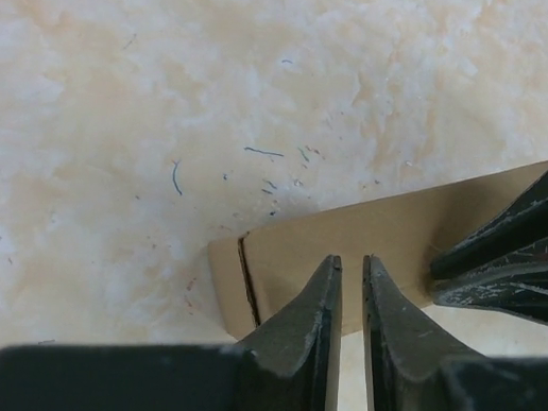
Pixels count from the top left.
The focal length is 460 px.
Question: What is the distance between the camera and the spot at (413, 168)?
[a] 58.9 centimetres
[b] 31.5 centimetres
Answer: b

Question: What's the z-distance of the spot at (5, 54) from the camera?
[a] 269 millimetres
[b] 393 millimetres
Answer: a

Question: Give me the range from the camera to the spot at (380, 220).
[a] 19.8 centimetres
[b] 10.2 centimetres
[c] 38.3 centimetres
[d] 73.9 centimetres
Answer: a

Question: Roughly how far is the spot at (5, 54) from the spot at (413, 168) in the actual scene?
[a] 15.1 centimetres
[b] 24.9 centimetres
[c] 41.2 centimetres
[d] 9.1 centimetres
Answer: b

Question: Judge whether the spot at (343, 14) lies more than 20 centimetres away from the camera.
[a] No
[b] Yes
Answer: b

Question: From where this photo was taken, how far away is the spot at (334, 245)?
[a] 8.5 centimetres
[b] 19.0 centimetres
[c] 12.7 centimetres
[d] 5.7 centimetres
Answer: b

